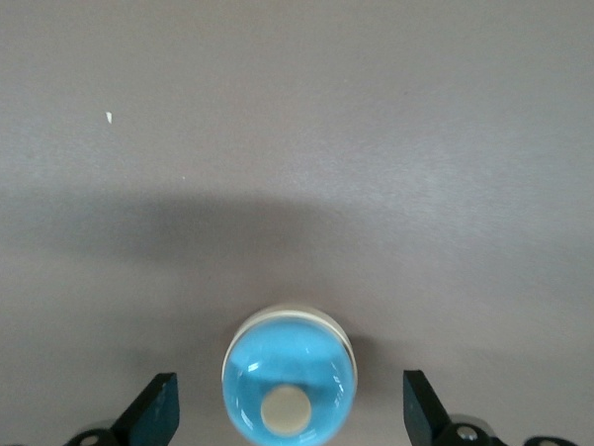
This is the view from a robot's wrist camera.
please estimate depth for the blue bell at pixel 290,392
(in mm) Answer: 152
